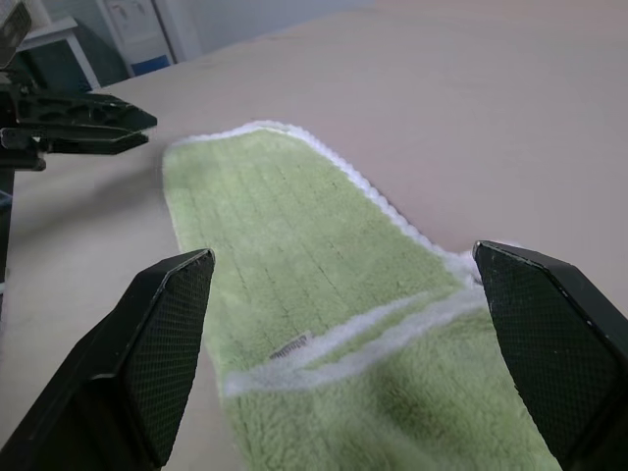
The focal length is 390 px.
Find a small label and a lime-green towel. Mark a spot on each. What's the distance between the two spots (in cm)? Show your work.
Small label: pixel (297, 342), depth ≈ 15.8 cm
Lime-green towel: pixel (351, 340), depth ≈ 15.2 cm
Gap in the image plane ≈ 2.1 cm
Depth gap = 15.8 - 15.2 = 0.6 cm
Distance = √(gap in the image plane² + depth gap²) = √(2.1² + 0.6²) = 2.2 cm
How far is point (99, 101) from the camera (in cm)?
25.5
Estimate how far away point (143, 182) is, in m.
0.310
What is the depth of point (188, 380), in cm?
8.2
